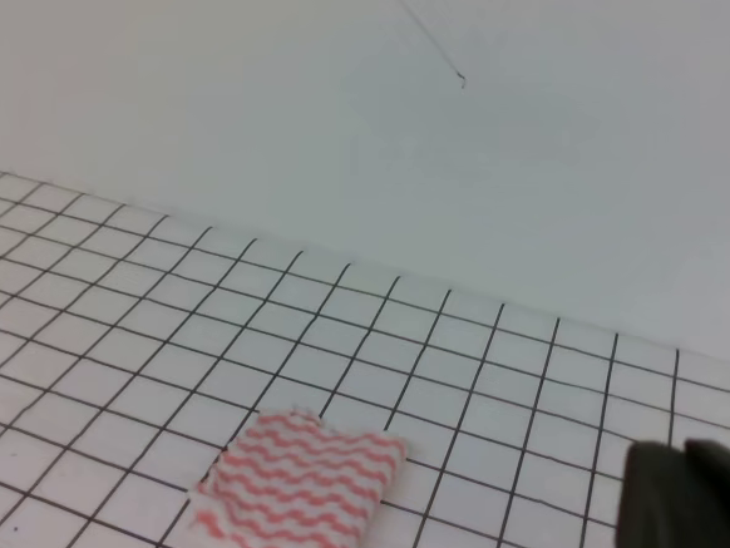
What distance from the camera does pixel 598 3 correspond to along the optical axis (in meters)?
0.45

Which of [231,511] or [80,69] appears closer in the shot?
[231,511]

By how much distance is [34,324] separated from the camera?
0.57 m

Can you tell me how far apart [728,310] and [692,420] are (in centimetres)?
8.3

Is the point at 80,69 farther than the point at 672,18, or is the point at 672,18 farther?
the point at 80,69

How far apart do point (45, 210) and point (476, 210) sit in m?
0.38

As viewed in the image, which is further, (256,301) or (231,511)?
(256,301)

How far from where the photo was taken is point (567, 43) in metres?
0.47

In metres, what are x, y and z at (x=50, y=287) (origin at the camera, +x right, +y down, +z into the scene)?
(-0.249, 0.011, 0.608)

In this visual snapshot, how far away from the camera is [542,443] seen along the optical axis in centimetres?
51.1

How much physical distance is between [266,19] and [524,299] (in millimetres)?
286

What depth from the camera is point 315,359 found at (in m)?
0.55

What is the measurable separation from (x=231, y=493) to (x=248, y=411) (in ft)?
0.23

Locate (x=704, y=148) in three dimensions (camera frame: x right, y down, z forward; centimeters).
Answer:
(21.1, -7.8, 48.1)

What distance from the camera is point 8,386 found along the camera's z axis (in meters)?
0.52

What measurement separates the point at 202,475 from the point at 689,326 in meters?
0.37

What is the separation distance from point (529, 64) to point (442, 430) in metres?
0.24

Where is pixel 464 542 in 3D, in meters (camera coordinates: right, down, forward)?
(0.059, 0.158, 0.446)

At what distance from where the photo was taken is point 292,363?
550 mm

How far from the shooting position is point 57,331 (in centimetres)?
56.5

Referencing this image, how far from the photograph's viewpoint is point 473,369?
22.05 inches
